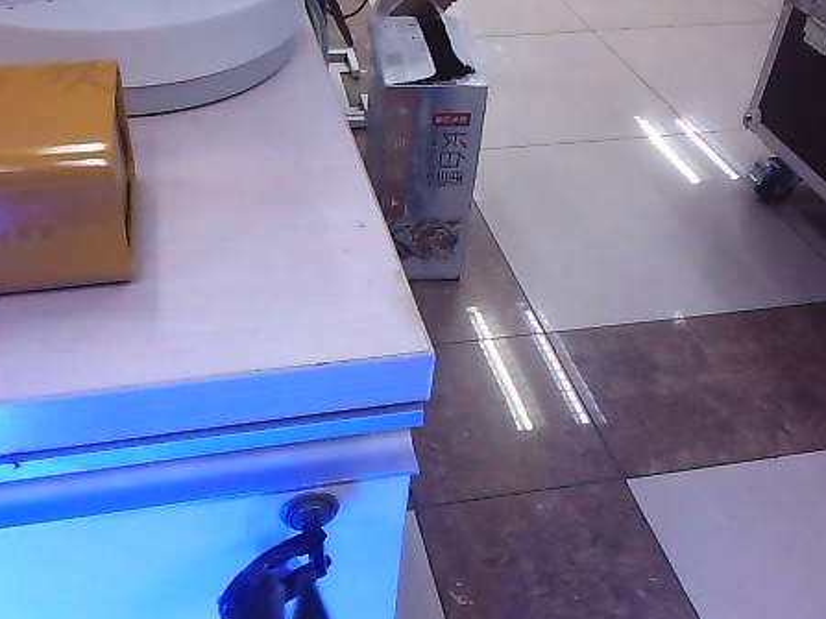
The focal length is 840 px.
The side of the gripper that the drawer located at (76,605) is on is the left.
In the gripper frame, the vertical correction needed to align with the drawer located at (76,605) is 21.8 cm down.
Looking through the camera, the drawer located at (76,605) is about 34.5 cm away.
